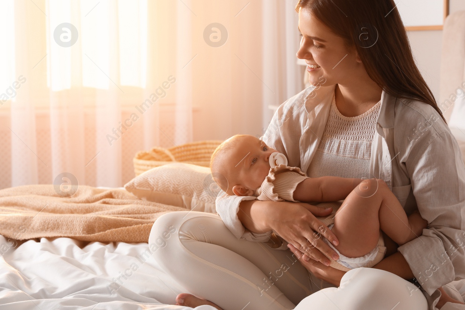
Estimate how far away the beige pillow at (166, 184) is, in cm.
200.8
